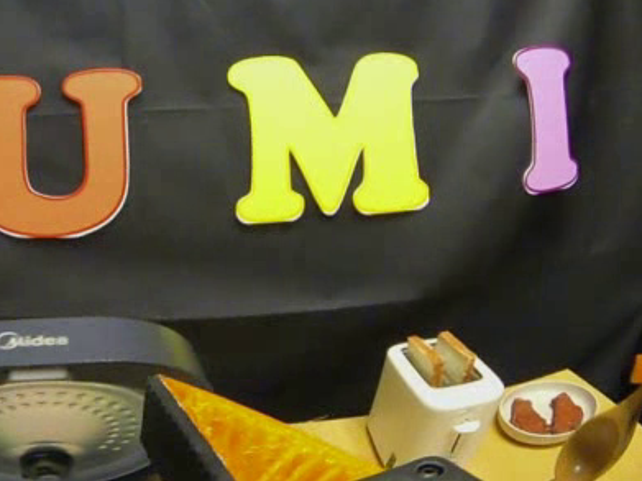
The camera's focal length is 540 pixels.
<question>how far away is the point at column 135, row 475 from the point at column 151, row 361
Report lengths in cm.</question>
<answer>About 18.6 centimeters.</answer>
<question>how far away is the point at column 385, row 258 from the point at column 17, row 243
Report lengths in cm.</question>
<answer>About 61.2 centimeters.</answer>
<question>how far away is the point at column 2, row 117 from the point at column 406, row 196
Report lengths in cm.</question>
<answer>About 69.5 centimeters.</answer>
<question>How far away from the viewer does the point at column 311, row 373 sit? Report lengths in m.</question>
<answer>About 0.883 meters.</answer>
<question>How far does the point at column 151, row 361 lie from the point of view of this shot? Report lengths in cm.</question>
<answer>About 24.4 centimeters.</answer>
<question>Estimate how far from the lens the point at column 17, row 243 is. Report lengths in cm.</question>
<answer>About 70.8 centimeters.</answer>
